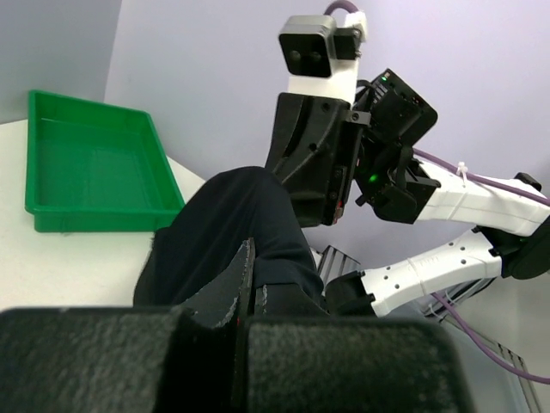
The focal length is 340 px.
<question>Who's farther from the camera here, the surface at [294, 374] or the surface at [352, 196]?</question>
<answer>surface at [352, 196]</answer>
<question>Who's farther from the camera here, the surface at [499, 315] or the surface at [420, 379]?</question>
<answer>surface at [499, 315]</answer>
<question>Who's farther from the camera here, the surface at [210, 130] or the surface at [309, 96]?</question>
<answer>surface at [210, 130]</answer>
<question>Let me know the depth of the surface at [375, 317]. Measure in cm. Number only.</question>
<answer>50.1</answer>
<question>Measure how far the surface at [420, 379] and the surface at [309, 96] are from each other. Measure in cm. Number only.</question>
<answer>25.8</answer>
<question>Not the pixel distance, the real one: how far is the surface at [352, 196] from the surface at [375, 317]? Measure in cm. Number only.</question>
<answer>33.9</answer>
